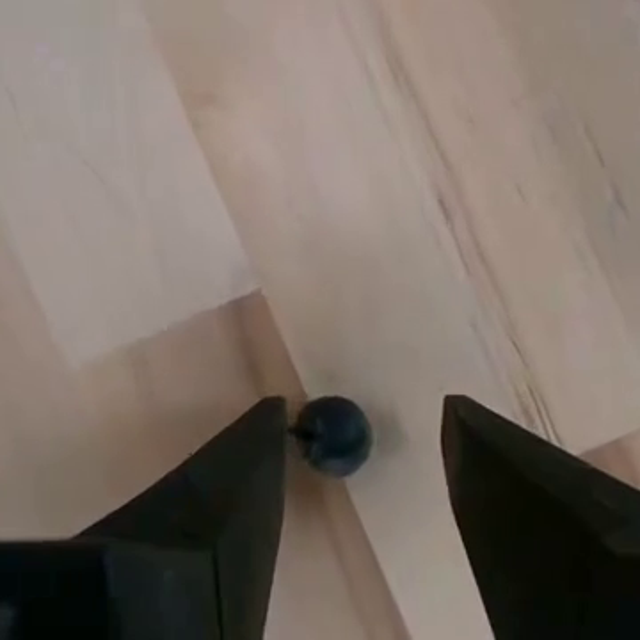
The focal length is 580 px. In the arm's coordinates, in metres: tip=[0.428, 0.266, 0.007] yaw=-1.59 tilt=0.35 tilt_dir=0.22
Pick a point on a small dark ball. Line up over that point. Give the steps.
Small dark ball: pixel (333, 436)
Spot straight below the gripper: (373, 417)
Error right in the picture ≈ -0.008 m
Error up in the picture ≈ -0.003 m
Picture right, in the arm's axes = (cos(yaw), sin(yaw)) = (cos(-1.59), sin(-1.59)) = (-0.019, -1.000)
Picture up, in the arm's axes = (-sin(yaw), cos(yaw)) = (1.000, -0.019)
Move = error right * picture right + error up * picture up = -0.008 * (-0.019, -1.000) + (-0.003) * (1.000, -0.019) = (-0.003, 0.008) m
Goal = tip + move = (0.428, 0.266) + (-0.003, 0.008) = (0.425, 0.274) m
Length of the move = sqrt((-0.003)^2 + 0.008^2) = 0.009 m
Lined up before the move (within 0.02 m)? 0.009 < 0.02, so yes
